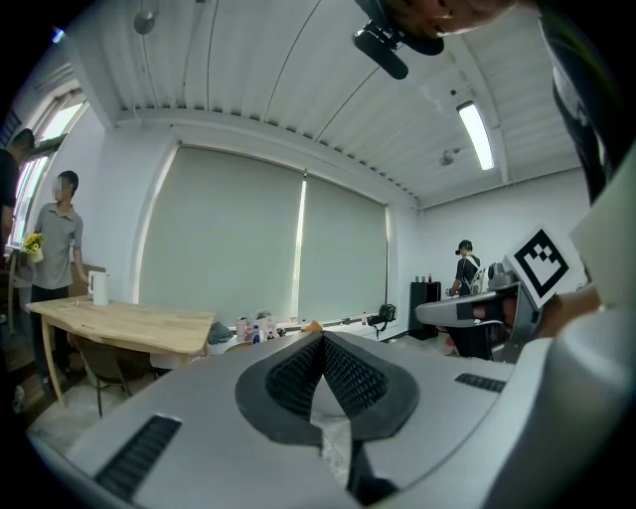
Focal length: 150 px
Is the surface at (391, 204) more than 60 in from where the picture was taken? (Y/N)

Y

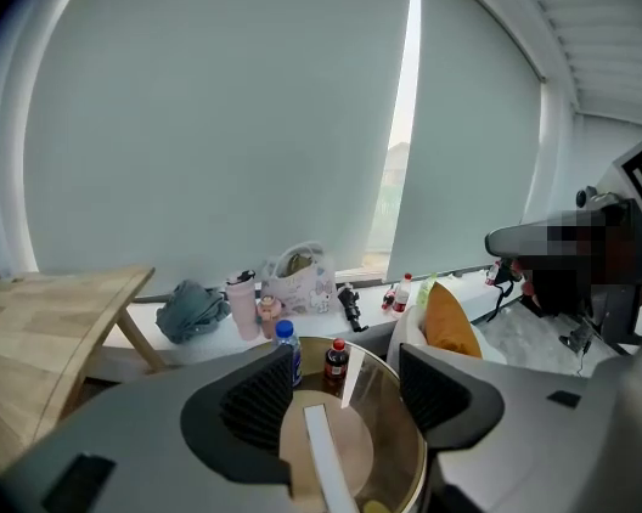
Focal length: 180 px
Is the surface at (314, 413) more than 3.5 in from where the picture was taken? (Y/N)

Y

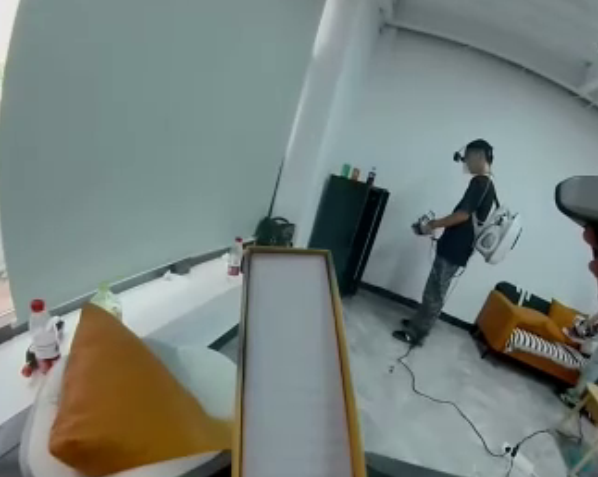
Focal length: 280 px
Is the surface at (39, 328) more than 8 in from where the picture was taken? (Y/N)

Y

